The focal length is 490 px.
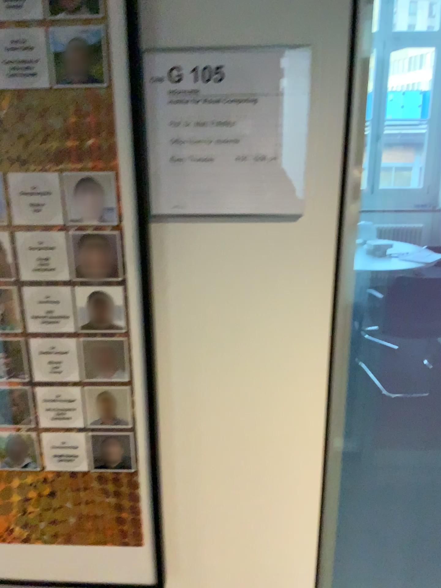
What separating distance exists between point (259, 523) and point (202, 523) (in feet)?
0.32

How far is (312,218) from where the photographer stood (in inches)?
27.1

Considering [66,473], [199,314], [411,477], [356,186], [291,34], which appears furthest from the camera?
[411,477]

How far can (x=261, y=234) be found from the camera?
0.70 m

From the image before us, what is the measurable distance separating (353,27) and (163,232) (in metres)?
0.36

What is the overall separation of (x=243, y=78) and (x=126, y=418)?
0.52m

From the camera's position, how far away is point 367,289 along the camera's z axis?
3465 mm

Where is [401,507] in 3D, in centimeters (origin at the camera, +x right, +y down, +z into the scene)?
(84, 101, 226)

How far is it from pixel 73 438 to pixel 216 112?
539mm

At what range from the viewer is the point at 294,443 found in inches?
31.3

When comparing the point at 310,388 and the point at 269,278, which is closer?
the point at 269,278

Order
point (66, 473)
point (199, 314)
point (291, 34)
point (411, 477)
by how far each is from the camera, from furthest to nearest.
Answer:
point (411, 477), point (66, 473), point (199, 314), point (291, 34)

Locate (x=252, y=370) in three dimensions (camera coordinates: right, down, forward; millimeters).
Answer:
(51, 127, 759)

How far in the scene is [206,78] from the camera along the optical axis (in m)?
0.64

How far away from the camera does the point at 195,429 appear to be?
0.79 metres

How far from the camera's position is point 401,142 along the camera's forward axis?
6.92ft

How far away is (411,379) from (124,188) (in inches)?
127

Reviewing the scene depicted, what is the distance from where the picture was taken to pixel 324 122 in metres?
0.65

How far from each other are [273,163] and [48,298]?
14.7 inches

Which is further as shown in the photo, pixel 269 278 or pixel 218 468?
pixel 218 468

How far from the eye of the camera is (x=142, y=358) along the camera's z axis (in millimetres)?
750

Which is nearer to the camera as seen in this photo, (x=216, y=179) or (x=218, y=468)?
(x=216, y=179)

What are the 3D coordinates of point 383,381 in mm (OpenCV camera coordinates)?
(1141, 652, 3422)
